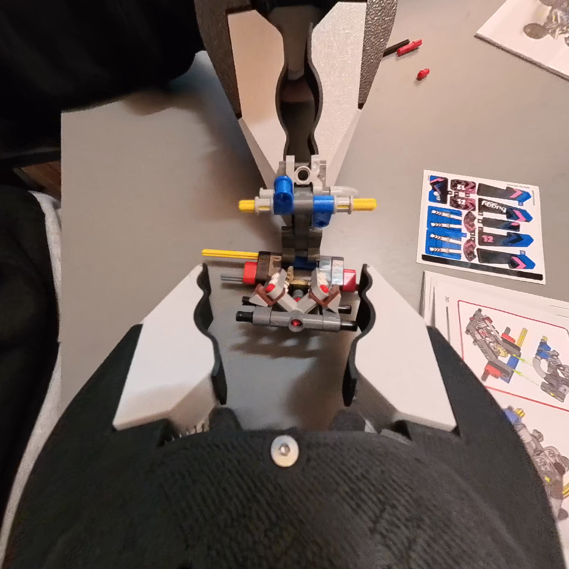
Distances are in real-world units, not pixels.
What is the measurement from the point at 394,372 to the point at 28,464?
26.3cm

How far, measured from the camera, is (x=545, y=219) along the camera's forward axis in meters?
0.175

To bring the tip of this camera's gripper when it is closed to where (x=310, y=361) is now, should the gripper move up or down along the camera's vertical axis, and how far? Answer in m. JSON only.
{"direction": "down", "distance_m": 0.065}

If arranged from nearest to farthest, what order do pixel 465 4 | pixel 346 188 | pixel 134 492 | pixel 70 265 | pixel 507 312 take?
pixel 134 492, pixel 346 188, pixel 507 312, pixel 70 265, pixel 465 4

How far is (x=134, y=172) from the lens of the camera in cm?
19.6

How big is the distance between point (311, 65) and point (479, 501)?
16.5cm

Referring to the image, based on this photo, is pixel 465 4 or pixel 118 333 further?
pixel 465 4

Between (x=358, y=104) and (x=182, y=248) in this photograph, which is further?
(x=182, y=248)

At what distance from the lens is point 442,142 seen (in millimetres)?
196

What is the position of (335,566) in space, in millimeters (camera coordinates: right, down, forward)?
(8, 43, 37)

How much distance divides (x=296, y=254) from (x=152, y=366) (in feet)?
0.277

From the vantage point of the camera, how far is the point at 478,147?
7.59 inches

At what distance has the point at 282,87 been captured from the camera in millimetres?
124

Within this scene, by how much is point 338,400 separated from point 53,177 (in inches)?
22.73

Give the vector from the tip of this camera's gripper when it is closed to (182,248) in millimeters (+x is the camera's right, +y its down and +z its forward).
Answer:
(-76, -12, 25)

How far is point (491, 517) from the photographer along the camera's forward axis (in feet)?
0.144

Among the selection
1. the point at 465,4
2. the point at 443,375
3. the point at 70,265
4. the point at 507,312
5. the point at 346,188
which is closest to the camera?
the point at 443,375

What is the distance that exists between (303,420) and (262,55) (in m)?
0.197

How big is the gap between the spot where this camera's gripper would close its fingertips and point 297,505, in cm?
12.3

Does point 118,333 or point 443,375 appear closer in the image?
point 443,375

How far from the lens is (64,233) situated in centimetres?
18.4

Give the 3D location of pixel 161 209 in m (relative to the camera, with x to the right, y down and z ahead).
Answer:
(-0.096, -0.058, 0.187)

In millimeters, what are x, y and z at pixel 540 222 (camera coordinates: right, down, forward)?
(187, -45, 174)

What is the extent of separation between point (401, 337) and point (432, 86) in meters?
0.249

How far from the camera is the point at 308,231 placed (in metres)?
0.118

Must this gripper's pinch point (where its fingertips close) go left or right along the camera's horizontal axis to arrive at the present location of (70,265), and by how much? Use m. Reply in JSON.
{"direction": "left", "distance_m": 0.159}

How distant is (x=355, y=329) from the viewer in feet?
0.379
